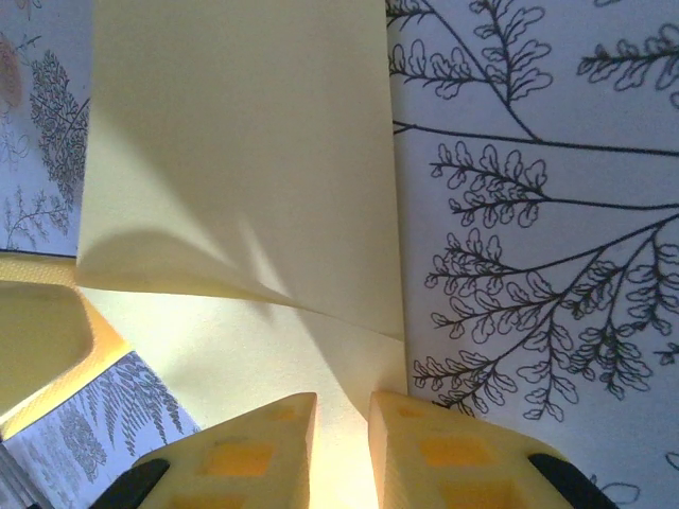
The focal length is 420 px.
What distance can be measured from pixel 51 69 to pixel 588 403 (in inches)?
7.71

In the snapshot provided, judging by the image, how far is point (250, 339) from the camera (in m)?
0.108

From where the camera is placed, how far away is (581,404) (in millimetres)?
66

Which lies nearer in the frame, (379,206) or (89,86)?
(379,206)

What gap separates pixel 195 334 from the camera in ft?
0.388

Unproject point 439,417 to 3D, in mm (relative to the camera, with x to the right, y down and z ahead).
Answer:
(18, 30, 76)

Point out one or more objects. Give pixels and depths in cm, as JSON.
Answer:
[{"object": "sheet", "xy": [234, 139], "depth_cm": 9.7}]

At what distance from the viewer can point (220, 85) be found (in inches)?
3.80

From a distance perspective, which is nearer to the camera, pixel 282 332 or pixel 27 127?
pixel 282 332

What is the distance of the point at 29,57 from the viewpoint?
163mm

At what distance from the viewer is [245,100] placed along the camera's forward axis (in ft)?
0.304

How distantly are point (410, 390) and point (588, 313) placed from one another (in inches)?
1.53

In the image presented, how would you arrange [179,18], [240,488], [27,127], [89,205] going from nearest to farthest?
[240,488] < [179,18] < [89,205] < [27,127]

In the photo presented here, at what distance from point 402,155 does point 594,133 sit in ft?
0.098

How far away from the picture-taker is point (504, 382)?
0.239ft

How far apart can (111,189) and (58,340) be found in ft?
0.200

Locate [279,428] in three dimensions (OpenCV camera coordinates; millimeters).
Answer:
(-11, 31, 73)

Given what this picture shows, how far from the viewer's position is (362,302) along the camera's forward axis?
0.285 ft
